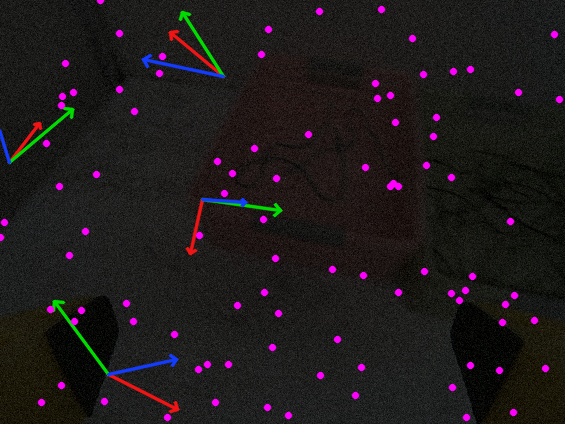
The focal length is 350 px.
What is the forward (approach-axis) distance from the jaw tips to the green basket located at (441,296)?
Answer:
15.3 cm
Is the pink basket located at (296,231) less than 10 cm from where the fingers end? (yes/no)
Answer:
no
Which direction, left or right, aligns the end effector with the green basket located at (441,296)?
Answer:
right
